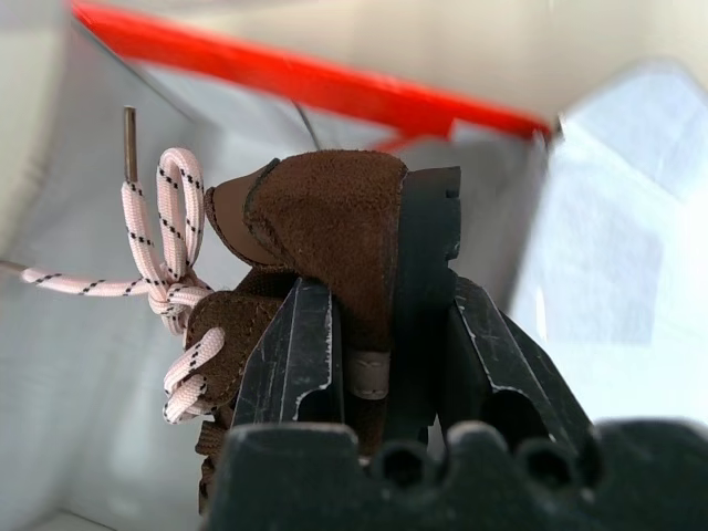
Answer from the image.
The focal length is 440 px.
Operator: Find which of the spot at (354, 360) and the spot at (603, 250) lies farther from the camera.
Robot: My answer is the spot at (603, 250).
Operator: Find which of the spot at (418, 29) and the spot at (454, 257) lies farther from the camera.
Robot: My answer is the spot at (418, 29).
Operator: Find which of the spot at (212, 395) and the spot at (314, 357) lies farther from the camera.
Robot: My answer is the spot at (212, 395).
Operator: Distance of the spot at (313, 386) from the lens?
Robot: The depth is 0.062m.
